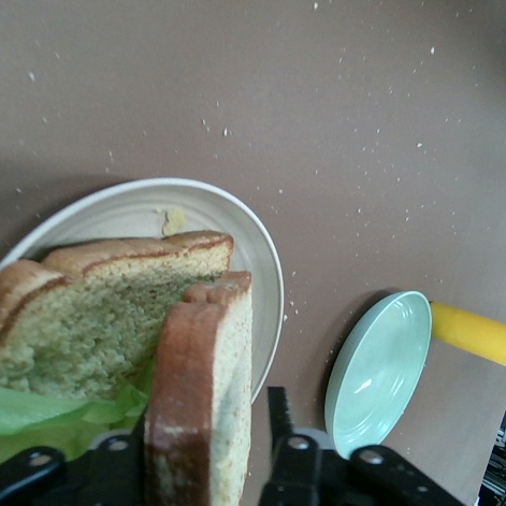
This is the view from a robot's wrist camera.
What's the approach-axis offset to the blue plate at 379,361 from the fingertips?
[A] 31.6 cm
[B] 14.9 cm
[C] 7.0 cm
A
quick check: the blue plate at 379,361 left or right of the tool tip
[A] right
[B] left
A
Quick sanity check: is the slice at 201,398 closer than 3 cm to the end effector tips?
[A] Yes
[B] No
B
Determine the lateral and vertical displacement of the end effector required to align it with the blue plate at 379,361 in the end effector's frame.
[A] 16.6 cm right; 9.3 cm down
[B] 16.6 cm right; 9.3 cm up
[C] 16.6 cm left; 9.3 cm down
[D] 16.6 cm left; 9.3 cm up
A
